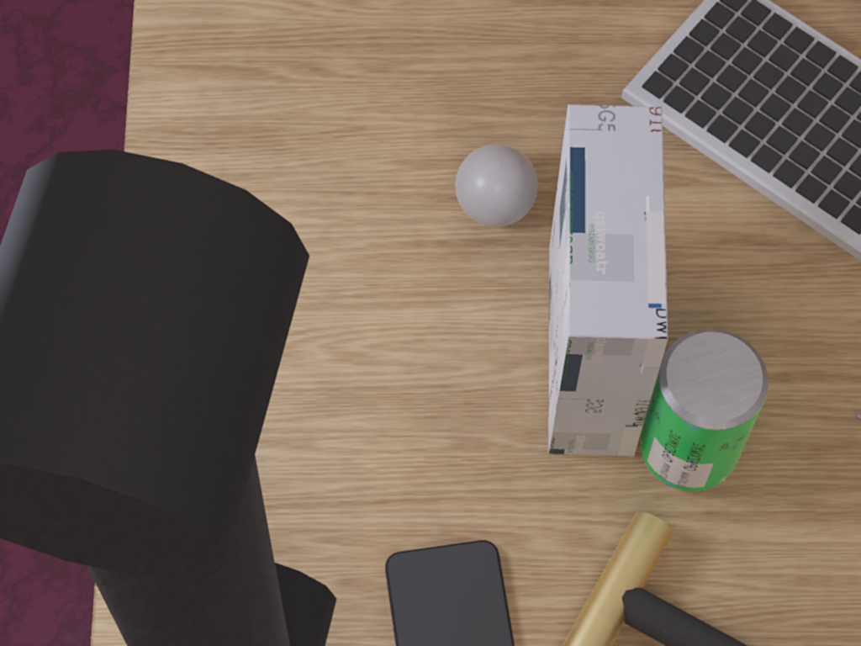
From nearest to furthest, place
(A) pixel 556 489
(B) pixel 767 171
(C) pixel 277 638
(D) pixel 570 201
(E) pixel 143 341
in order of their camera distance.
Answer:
(E) pixel 143 341
(C) pixel 277 638
(D) pixel 570 201
(A) pixel 556 489
(B) pixel 767 171

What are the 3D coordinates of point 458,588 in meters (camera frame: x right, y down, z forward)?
(0.018, 0.169, 1.182)

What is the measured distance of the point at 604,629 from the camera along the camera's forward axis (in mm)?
1154

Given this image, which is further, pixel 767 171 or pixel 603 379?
pixel 767 171

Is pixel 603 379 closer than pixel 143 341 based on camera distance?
No

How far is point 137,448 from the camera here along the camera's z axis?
21.49 inches

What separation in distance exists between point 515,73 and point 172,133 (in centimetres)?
25.1

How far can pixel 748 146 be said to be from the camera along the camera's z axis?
51.35 inches

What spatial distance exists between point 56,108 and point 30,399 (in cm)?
183.8

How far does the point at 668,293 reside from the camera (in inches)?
50.24

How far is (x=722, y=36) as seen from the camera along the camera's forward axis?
1.342 m

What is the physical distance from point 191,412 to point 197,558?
0.056 metres

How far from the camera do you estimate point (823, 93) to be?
4.337 ft

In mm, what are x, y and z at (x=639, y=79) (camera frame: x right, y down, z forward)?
(150, -175, 1330)

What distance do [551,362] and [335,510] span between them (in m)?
0.173

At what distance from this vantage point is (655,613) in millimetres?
1158

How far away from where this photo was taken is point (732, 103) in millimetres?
1319
